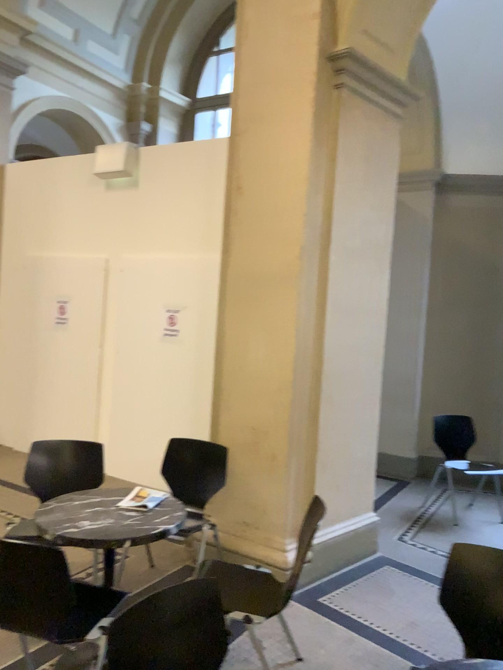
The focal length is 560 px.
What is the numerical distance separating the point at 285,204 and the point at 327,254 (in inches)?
15.6

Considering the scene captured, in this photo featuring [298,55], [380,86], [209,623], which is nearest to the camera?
[209,623]

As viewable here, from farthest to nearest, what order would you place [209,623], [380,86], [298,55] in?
[380,86] > [298,55] > [209,623]

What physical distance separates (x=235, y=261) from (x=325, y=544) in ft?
6.16

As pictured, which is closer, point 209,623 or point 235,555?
point 209,623

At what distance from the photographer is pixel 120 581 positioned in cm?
324

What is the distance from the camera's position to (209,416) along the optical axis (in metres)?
4.66

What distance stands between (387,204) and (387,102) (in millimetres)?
650

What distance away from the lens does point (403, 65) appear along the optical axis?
12.4 ft

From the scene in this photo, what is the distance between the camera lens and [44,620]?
75.8 inches

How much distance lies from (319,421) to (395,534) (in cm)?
134

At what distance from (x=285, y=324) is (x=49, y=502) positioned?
1619 mm

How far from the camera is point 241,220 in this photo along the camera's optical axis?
3549mm

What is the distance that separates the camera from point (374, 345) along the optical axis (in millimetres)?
3779

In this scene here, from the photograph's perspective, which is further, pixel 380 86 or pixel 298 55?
pixel 380 86

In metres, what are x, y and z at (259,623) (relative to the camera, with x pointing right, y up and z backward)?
(0.04, -1.51, -2.92)

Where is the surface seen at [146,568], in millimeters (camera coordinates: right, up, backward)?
(-637, -1415, -3375)

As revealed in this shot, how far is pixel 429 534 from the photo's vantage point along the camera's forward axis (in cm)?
428

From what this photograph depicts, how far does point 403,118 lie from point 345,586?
3.09 m

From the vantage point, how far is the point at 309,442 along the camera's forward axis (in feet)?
11.5

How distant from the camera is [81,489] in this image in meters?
3.15

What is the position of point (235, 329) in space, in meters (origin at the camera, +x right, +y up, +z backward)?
(-0.11, 0.02, -3.55)
